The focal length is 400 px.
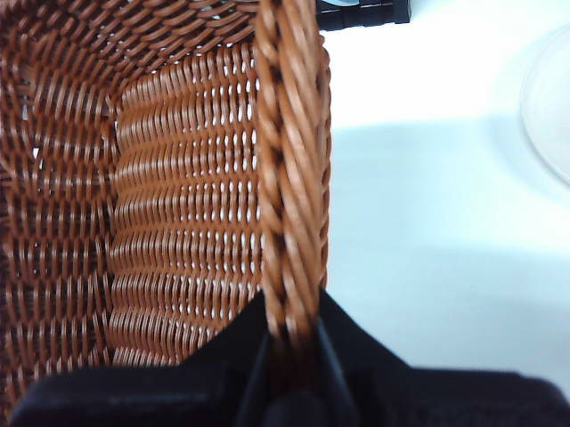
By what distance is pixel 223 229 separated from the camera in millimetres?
188

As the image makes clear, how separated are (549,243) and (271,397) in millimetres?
273

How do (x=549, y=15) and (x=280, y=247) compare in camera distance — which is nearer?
(x=280, y=247)

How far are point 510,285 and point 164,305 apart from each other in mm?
237

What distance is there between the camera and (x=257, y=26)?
0.102 metres

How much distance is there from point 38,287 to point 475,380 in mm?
226

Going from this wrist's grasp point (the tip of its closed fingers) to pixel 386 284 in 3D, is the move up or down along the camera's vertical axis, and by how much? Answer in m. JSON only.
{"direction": "down", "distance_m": 0.028}

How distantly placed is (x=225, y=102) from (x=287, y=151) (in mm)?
105

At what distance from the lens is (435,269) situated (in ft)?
1.027

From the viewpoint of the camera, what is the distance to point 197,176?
7.89 inches

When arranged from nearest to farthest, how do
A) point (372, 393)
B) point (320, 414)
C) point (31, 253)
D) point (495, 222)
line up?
point (372, 393) < point (320, 414) < point (31, 253) < point (495, 222)

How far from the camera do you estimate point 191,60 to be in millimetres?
206

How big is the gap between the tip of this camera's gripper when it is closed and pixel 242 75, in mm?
116

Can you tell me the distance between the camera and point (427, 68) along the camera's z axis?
405 millimetres

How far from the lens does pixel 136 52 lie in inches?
8.25

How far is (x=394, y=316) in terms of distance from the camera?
308 mm

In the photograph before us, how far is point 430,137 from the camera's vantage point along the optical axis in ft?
1.208

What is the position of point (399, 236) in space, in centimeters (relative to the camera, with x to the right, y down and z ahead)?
(9.0, 2.0, 33.5)

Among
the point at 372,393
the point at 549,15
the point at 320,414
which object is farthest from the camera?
the point at 549,15

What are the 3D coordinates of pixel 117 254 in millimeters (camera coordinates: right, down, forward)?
(-102, 25, 234)

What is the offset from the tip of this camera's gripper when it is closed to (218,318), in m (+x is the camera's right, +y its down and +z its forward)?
(-0.035, 0.019, 0.061)

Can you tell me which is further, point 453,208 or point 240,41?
point 453,208

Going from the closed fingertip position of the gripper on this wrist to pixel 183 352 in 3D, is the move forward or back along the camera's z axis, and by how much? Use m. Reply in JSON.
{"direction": "forward", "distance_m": 0.074}

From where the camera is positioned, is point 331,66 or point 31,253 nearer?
point 31,253

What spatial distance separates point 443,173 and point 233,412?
0.321m

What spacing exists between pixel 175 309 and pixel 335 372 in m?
0.139

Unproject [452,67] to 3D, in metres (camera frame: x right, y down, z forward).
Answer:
(0.157, -0.142, 0.395)
